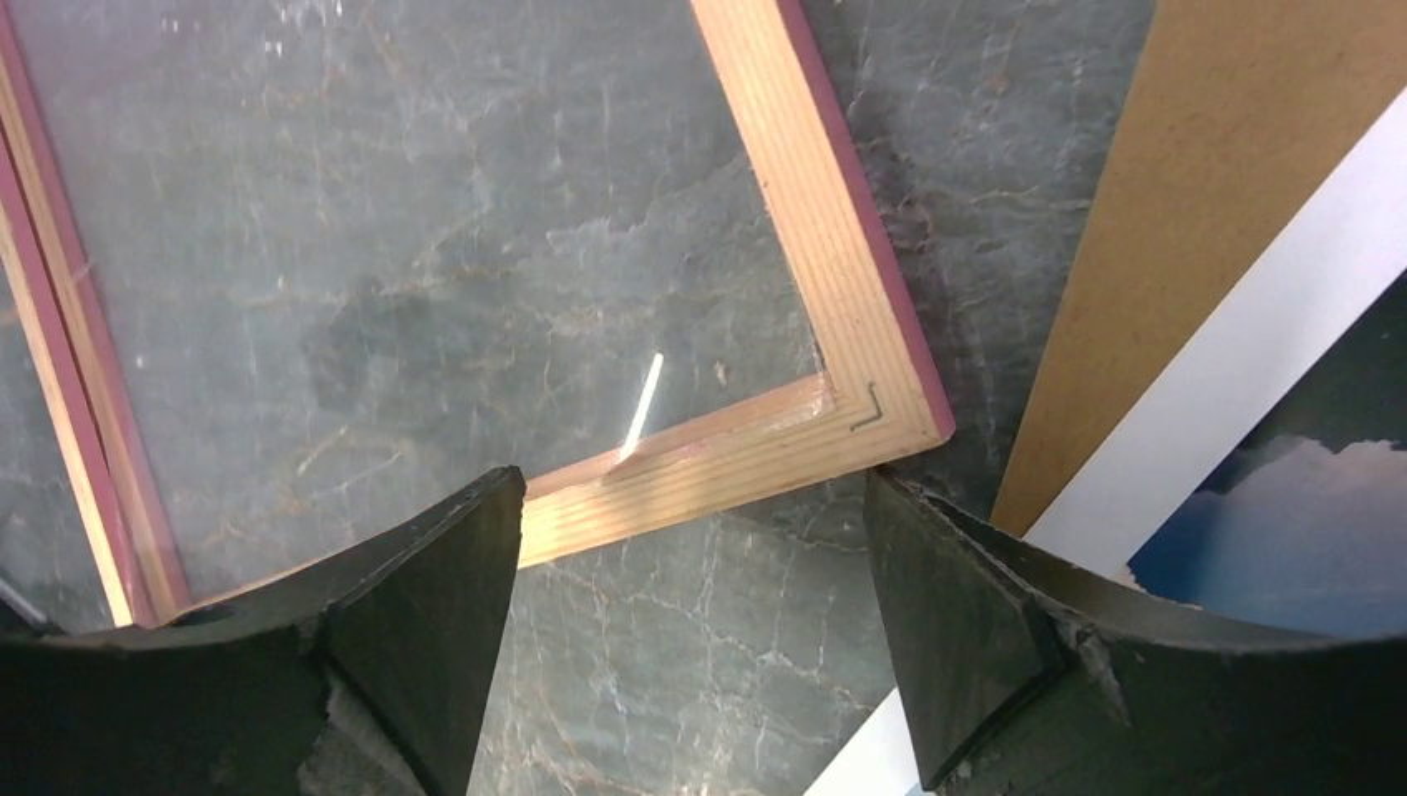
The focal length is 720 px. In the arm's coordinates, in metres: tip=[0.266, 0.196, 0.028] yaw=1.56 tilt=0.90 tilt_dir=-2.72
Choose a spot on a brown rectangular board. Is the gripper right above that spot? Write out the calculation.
Brown rectangular board: pixel (1268, 78)
Going straight down, the gripper lands at: (694, 480)
Error right in the picture ≈ 0.094 m
Error up in the picture ≈ 0.071 m
Picture right, in the arm's axes = (cos(yaw), sin(yaw)) = (cos(1.56), sin(1.56)) = (0.011, 1.000)
Picture up, in the arm's axes = (-sin(yaw), cos(yaw)) = (-1.000, 0.011)
Move = error right × picture right + error up × picture up = 0.094 × (0.011, 1.000) + 0.071 × (-1.000, 0.011) = (-0.070, 0.095) m
New position = tip + move = (0.266, 0.196) + (-0.070, 0.095) = (0.196, 0.291) m
Distance to move = √((-0.070)² + 0.095²) = 0.118 m
Lined up (within 0.02 m)? 0.118 ≥ 0.02, so no
